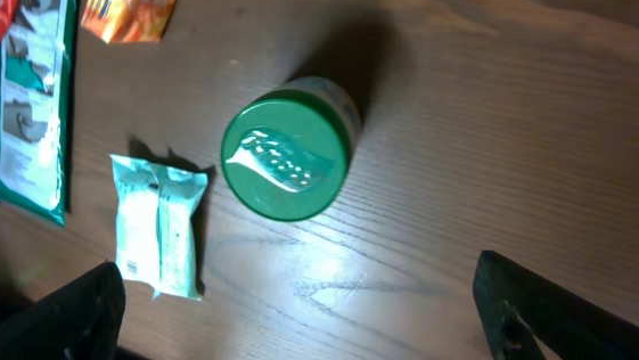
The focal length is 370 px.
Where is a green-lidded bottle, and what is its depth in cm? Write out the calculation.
Location: (292, 133)
Endpoints: (261, 98), (331, 203)
Apparent size = sqrt((331 - 261)^2 + (203 - 98)^2) = 126 px
Actual size ≈ 6.2 cm
Distance from the camera = focal length * actual size / apparent size = 370 * 6.2 / 126 = 18.2 cm
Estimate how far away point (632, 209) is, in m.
0.225
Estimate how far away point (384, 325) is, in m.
0.299
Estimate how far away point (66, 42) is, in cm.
28.5
